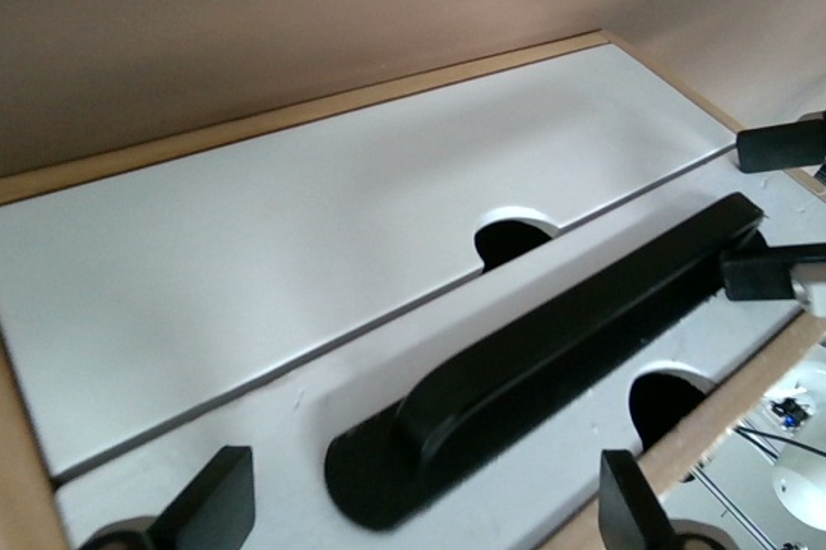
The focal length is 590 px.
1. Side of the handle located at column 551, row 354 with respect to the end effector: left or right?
Right
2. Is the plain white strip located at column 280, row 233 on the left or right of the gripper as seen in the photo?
Left
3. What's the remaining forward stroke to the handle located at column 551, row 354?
About 2.6cm
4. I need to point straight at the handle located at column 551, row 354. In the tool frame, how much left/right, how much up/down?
Right: 3.8cm, up: 2.3cm
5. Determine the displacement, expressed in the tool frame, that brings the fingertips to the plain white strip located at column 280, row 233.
Left: 6.0cm, up: 5.9cm, forward: 6.4cm
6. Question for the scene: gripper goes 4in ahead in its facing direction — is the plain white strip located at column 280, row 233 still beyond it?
No
